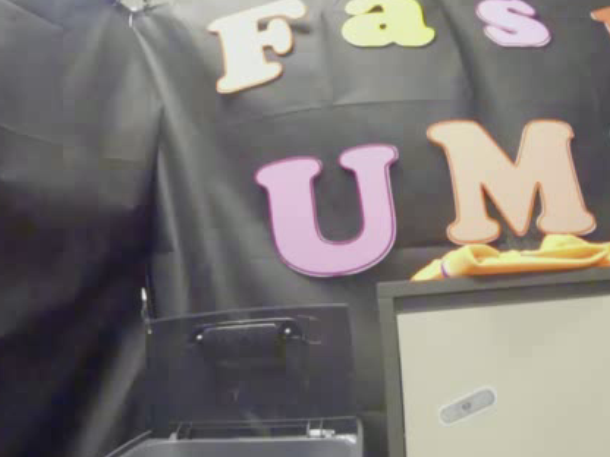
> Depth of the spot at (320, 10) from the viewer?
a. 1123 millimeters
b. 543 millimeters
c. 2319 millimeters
a.
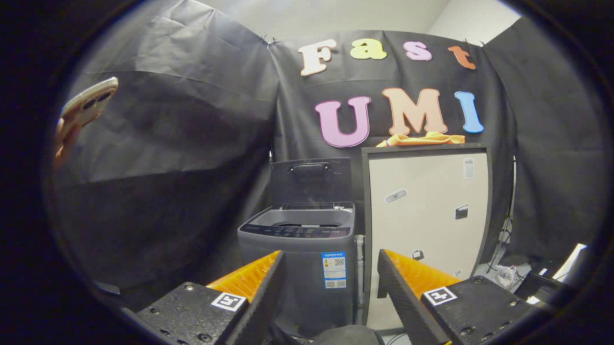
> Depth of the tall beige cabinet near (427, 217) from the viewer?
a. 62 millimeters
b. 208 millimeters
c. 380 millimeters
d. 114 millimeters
c.
